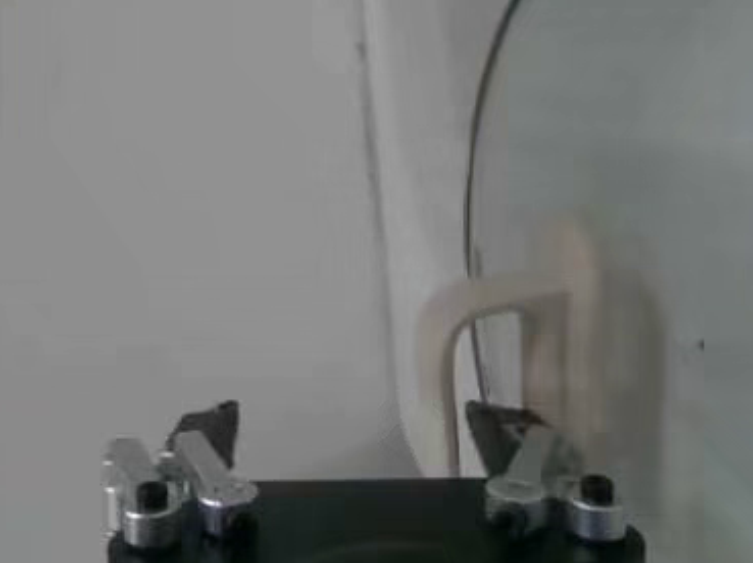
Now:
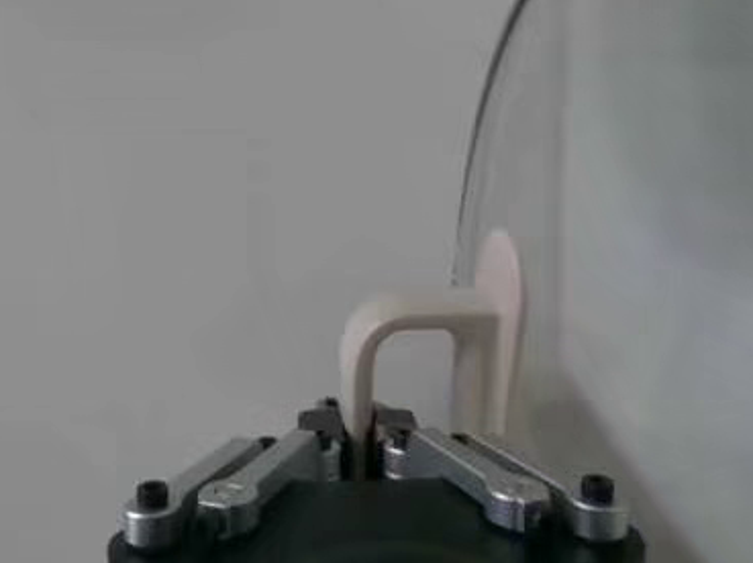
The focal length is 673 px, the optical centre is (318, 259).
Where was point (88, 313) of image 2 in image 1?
out of view
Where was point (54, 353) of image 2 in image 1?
out of view
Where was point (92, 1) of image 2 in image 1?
out of view
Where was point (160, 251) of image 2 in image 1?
out of view
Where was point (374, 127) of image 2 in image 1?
[182, 199]
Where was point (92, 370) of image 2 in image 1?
out of view
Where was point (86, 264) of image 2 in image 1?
out of view
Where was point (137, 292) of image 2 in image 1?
out of view
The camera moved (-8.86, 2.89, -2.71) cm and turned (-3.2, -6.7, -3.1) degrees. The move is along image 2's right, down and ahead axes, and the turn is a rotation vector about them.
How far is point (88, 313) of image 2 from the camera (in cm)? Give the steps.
In image 1: out of view, so can't triangulate
Depth by eye ~ 60.7 cm
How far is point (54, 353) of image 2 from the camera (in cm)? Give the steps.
In image 1: out of view, so can't triangulate
Depth by eye ~ 61.9 cm
